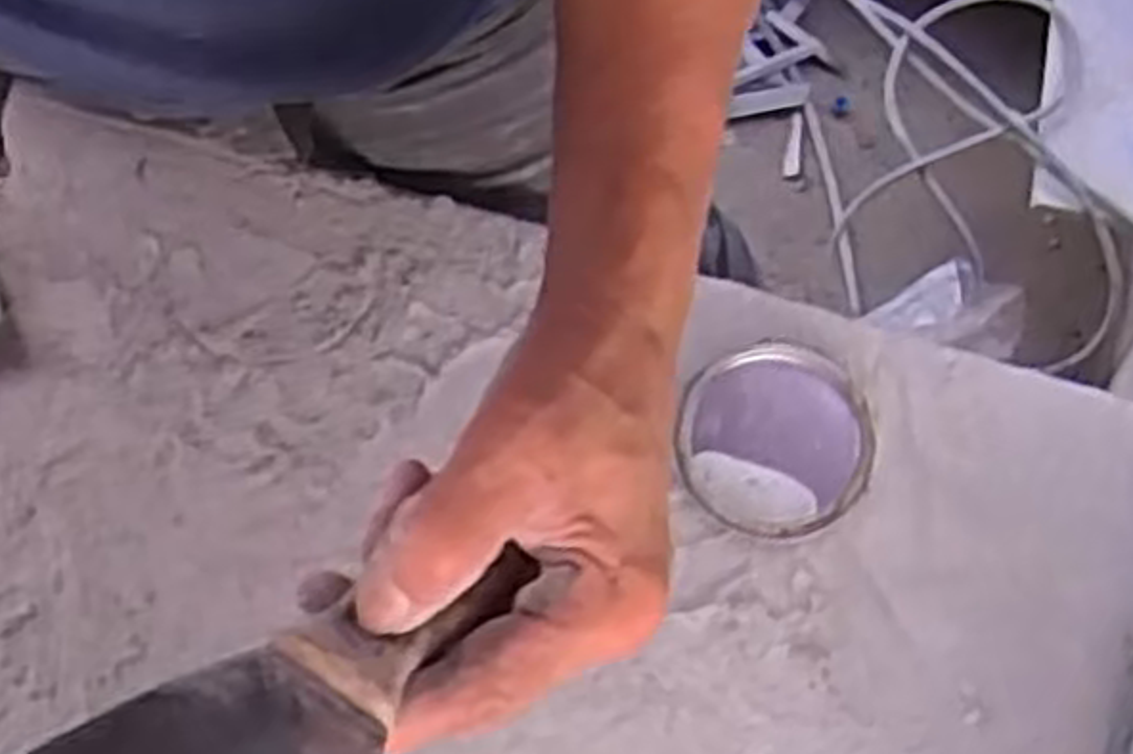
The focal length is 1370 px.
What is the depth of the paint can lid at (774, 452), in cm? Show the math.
Edge pixels: (676, 439), (874, 439)
Actual size ≈ 9.0 cm
Size in the image = 874 − 676 = 198 px
Distance from the camera = focal length × actual size ÷ size in the image = 1370 × 9.0 ÷ 198 = 62.3 cm
